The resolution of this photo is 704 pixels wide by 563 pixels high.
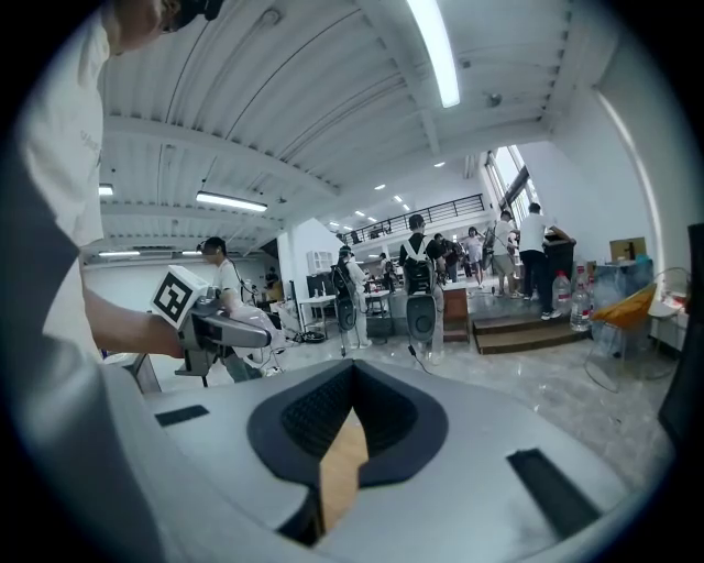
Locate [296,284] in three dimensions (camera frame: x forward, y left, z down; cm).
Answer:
(436.6, 152.0, 36.8)

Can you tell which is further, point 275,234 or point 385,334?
point 275,234

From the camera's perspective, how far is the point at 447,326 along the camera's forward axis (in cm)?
217.4

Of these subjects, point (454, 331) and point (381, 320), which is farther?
point (381, 320)

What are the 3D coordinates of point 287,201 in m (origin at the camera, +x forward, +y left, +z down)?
(3.373, 1.432, -1.545)

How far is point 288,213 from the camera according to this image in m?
3.954

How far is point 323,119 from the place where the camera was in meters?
1.520

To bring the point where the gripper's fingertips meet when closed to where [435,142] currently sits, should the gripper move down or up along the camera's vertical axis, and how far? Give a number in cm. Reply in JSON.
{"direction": "up", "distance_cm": 188.0}

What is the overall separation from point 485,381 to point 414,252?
1.481 m

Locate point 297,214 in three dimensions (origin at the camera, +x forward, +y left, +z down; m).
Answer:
(3.922, 1.371, -1.415)

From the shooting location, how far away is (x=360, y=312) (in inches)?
99.82

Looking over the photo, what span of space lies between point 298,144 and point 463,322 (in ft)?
11.202

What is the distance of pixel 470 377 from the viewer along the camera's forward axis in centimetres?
123.1

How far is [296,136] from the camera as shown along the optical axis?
5.627 feet

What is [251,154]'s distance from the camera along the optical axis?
169.6 cm

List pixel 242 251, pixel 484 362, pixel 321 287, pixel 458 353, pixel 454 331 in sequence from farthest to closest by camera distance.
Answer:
pixel 242 251, pixel 321 287, pixel 454 331, pixel 458 353, pixel 484 362

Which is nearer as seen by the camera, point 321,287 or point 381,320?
point 381,320

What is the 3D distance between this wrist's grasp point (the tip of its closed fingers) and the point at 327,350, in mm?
2959

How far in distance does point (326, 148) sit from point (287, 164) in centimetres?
65.3

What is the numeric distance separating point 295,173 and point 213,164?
1263 millimetres

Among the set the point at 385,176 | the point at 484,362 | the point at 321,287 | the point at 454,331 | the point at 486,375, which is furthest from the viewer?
the point at 321,287

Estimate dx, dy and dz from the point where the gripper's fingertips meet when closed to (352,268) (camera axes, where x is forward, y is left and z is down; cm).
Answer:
(239.9, -1.9, -8.5)

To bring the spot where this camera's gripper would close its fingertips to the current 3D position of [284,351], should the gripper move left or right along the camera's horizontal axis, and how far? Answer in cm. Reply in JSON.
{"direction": "left", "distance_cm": 129.0}

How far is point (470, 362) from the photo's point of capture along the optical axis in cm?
146.1

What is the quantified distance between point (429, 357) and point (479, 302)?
1.810 meters

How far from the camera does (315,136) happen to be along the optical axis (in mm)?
1782

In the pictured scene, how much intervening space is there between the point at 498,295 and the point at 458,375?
252.3 centimetres
